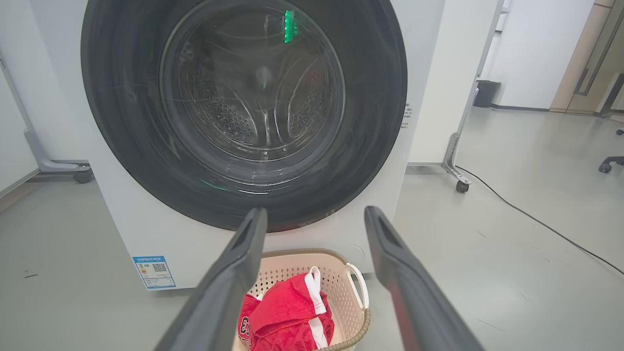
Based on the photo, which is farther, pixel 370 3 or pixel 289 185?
pixel 289 185

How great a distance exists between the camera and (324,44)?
40.6cm

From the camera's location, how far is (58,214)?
2.478 feet

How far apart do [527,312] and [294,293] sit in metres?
0.65

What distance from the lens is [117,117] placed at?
38.6 cm

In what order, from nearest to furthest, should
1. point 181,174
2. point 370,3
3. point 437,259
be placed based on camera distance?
point 370,3
point 181,174
point 437,259

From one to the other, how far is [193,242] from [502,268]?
35.93 inches

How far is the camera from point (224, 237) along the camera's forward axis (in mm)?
524

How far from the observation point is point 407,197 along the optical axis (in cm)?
109.4

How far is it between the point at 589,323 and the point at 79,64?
1.27m

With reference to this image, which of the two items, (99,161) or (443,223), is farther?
(443,223)

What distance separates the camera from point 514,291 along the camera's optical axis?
2.261 ft

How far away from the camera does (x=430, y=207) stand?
1.04 m

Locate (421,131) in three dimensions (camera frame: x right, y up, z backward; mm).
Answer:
(524, 209, -1196)

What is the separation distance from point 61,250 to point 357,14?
88.7cm

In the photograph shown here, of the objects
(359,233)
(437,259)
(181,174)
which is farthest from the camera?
(437,259)

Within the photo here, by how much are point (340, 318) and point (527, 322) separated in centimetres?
53.0

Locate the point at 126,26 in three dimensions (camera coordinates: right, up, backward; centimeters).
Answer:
(-25.6, 20.7, -34.2)

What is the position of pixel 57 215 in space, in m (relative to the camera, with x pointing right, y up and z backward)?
(-0.803, -0.125, -0.750)

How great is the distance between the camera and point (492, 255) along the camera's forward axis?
0.82 m

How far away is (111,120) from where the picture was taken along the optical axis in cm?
38.6

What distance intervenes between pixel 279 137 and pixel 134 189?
29.5 cm
